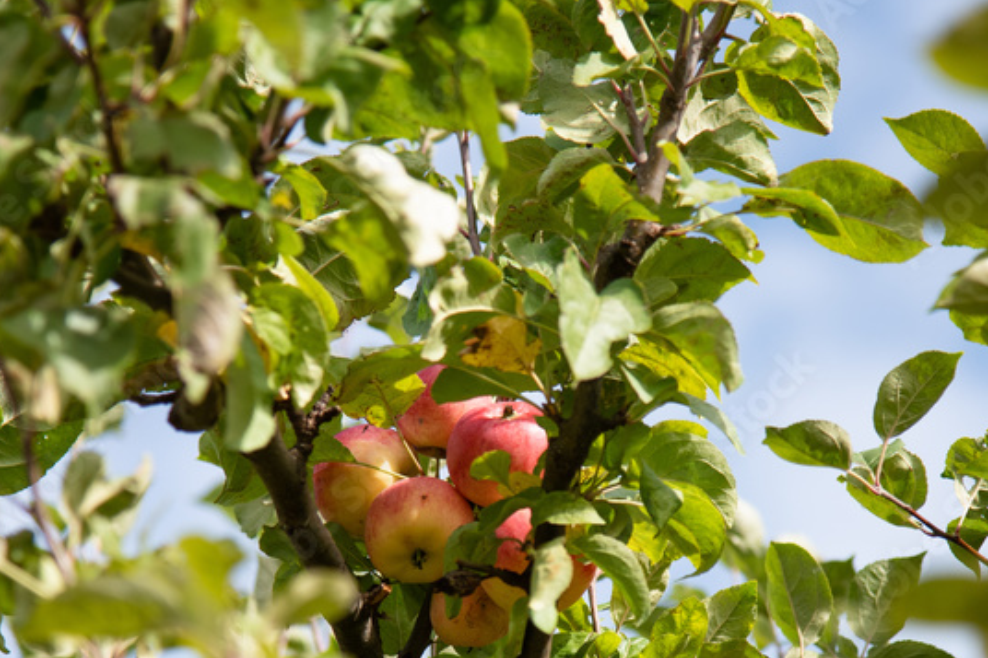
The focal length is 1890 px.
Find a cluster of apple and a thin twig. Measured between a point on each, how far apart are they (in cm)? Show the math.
Cluster of apple: pixel (439, 505), depth ≈ 109.0 cm
Thin twig: pixel (917, 515), depth ≈ 111.0 cm
Offset in the image plane ≈ 27.9 cm
Depth offset = 111.0 - 109.0 = 2.0 cm
Total distance = √(offset in the image plane² + depth offset²) = √(27.9² + 2.0²) = 28.0 cm
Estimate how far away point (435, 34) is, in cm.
82.6
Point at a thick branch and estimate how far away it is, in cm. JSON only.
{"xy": [356, 620], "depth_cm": 105.5}
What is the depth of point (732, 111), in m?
1.060
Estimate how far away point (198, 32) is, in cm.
72.9
